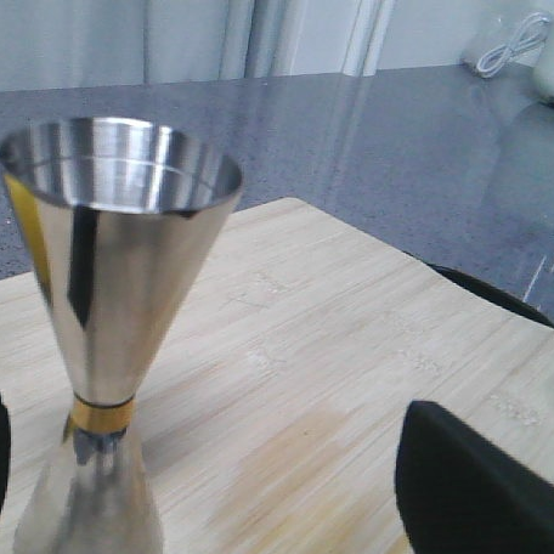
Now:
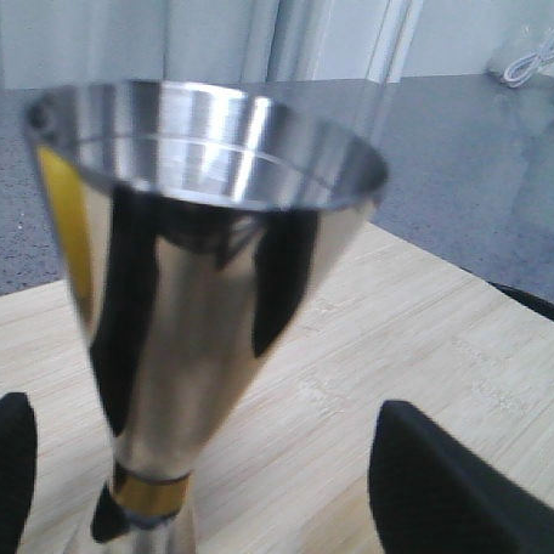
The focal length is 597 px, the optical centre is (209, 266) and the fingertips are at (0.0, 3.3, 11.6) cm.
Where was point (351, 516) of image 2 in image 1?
[280, 454]
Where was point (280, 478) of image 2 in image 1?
[225, 424]
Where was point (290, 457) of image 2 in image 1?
[235, 409]
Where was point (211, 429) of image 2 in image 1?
[141, 370]
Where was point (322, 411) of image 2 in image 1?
[265, 373]
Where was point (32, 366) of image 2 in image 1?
[19, 339]
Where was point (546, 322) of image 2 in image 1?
[473, 298]
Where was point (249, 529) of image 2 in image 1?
[198, 462]
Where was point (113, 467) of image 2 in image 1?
[73, 398]
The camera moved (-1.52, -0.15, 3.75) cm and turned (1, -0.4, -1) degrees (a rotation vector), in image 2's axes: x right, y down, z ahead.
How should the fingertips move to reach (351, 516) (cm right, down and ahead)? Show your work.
Match in image 1: (280, 454)
Lens distortion: small
Corrected for the turn = (280, 454) rotated by (-1, 0.4, 1) degrees = (281, 467)
Disparity in x = 281 - 351 = -70 px
Pixels from centre = 281 - 209 = 72 px
Depth = (focal length * move right - pixels from centre * move ahead) / disparity = (597 * (-1.52) - 72 * 3.75) / (-70) = (-907.44 - 270) / (-70) = -1177.44 / (-70) = 16.8 cm
Right of the camera = (x - centre x) * depth / focal length = (351 - 209) * 16.8 / 597 = 4.0 cm
Down from the camera = (y - centre y) * depth / focal length = (516 - 266) * 16.8 / 597 = 7.0 cm
From the fingertips = (right, down, depth) - fingertips = (4.0, 7.0, 16.8) - (0.0, 3.3, 11.6) = (4.0, 3.7, 5.2) cm
Would the fingertips close on that exact spot? no
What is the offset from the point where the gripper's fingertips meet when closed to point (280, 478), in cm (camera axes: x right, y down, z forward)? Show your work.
Match in image 1: (225, 424)
Lens distortion: small
Corrected for the turn = (225, 424) rotated by (-1, 0.4, 1) degrees = (226, 436)
Disparity in x = 226 - 280 = -54 px
Pixels from centre = 226 - 209 = 17 px
Depth = (focal length * move right - pixels from centre * move ahead) / disparity = (597 * (-1.52) - 17 * 3.75) / (-54) = (-907.44 - 63.75) / (-54) = -971.19 / (-54) = 18.0 cm
Right of the camera = (x - centre x) * depth / focal length = (280 - 209) * 18.0 / 597 = 2.1 cm
Down from the camera = (y - centre y) * depth / focal length = (478 - 266) * 18.0 / 597 = 6.4 cm
From the fingertips = (right, down, depth) - fingertips = (2.1, 6.4, 18.0) - (0.0, 3.3, 11.6) = (2.1, 3.1, 6.4) cm
Would the fingertips close on that exact spot? no
